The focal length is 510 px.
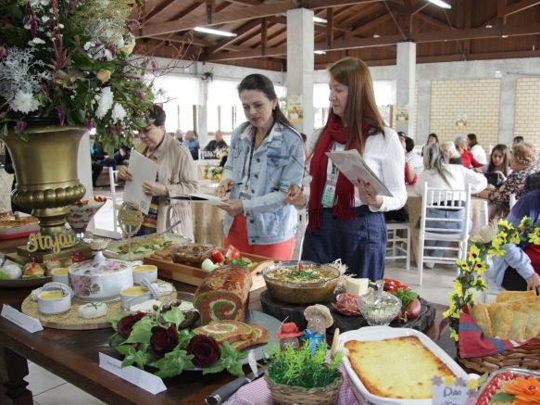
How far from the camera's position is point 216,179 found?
575cm

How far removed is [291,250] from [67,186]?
40.8 inches

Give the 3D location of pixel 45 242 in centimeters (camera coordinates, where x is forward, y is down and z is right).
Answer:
(193, 15, -84)

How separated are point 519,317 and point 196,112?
15619 mm

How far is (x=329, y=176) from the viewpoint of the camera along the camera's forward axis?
82.2 inches

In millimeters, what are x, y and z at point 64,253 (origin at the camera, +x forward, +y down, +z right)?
(1849, 184, -741)

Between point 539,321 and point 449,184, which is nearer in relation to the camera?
point 539,321

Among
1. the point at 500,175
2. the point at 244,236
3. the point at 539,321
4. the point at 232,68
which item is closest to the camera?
the point at 539,321

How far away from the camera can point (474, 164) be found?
7.68m

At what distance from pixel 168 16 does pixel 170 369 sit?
12.2m

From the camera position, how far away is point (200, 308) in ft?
4.32

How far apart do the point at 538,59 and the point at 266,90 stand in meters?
13.8

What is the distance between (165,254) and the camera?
1.85 meters

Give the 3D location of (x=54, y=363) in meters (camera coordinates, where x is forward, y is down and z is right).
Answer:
(1.22, 0.38, -0.51)

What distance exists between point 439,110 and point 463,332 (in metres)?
15.0

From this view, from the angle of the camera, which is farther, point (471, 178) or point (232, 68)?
point (232, 68)

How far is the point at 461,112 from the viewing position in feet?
48.0

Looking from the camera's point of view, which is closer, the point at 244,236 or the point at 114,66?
the point at 114,66

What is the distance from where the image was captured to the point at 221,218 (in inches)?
179

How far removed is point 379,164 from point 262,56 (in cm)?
1312

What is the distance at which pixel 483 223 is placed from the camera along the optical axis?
198 inches

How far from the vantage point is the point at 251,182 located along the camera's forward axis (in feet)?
7.56

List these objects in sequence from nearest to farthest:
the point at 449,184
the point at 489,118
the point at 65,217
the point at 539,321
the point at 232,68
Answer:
1. the point at 539,321
2. the point at 65,217
3. the point at 449,184
4. the point at 489,118
5. the point at 232,68
